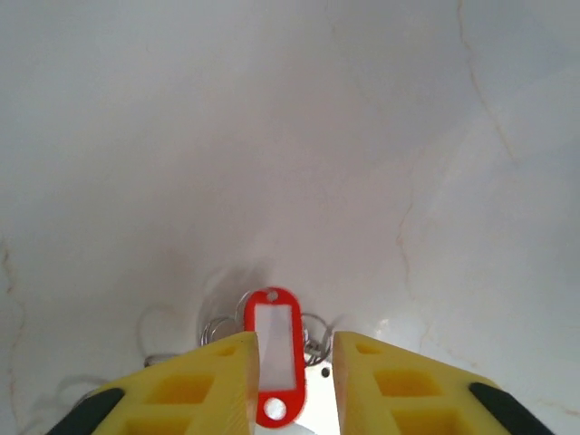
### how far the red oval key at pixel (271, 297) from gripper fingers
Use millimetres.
40mm

